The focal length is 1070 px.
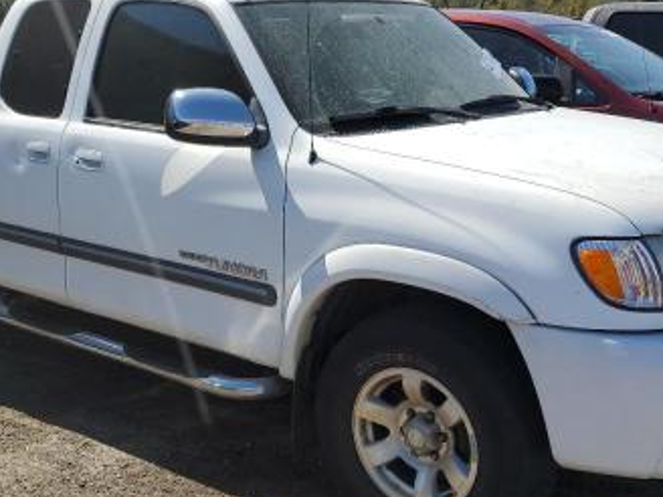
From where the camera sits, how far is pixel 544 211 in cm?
329

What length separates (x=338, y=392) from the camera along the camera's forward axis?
382cm

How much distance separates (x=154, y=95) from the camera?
14.6ft

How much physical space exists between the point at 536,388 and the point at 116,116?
7.28 ft

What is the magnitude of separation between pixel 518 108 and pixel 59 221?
81.7 inches

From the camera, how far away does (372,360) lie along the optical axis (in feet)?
12.1

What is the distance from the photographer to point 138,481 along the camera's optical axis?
4.36 m

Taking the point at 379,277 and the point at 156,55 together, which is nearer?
the point at 379,277

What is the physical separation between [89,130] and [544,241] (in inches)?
85.0

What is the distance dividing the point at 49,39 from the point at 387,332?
2.34 m

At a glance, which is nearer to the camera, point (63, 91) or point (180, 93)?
point (180, 93)

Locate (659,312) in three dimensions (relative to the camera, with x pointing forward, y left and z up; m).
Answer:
(3.21, -0.97, -0.19)

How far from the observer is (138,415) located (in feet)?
16.7

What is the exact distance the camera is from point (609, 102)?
7687 millimetres

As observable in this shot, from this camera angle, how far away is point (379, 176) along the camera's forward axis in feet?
11.9

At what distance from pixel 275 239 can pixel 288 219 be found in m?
0.09

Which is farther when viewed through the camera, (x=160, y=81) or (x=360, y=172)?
(x=160, y=81)

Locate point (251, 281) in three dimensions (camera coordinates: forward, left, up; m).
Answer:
(3.98, 0.30, -0.12)

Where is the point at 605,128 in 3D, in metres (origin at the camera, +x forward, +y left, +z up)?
(4.40, -1.11, 0.49)

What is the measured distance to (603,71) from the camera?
7914mm

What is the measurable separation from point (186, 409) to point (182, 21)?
189 cm
